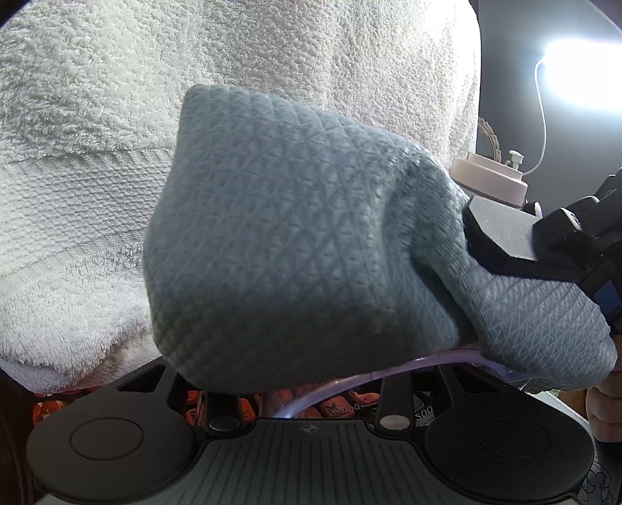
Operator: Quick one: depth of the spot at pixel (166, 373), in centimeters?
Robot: The spot at pixel (166, 373) sits about 7.6 cm away.
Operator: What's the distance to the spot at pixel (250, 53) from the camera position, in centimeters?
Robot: I'd estimate 15.2 cm.
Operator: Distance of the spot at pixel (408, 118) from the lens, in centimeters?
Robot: Maybe 26.3 cm.
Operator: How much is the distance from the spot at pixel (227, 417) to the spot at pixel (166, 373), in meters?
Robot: It's about 0.029 m.
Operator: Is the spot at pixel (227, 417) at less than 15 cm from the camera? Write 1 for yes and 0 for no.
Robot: 1
